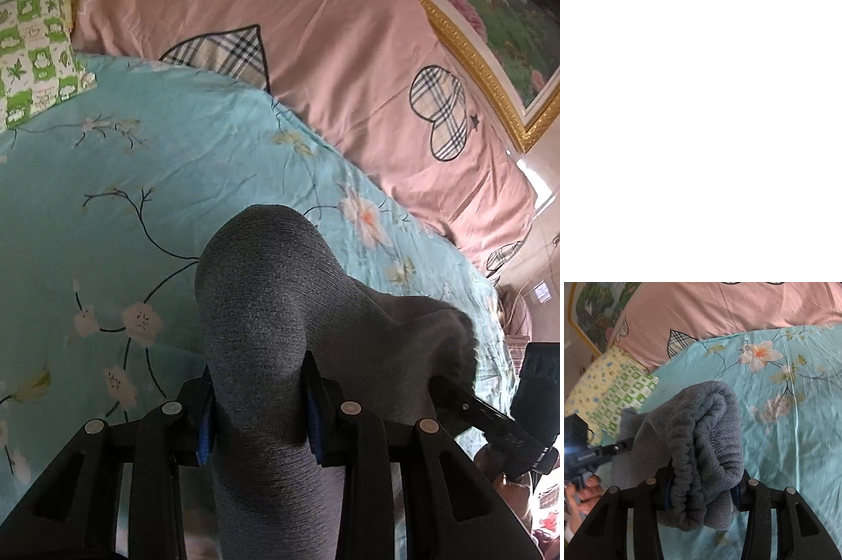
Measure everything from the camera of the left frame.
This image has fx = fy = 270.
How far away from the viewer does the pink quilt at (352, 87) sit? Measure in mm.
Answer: Around 314 mm.
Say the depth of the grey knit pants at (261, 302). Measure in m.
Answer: Around 0.097 m.
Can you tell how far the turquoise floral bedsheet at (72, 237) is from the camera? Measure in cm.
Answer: Around 14.4 cm.
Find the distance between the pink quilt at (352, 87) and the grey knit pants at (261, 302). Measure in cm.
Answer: Around 38.9 cm.
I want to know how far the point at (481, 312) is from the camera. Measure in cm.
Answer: Around 49.7 cm.
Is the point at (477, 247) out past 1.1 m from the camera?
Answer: No.
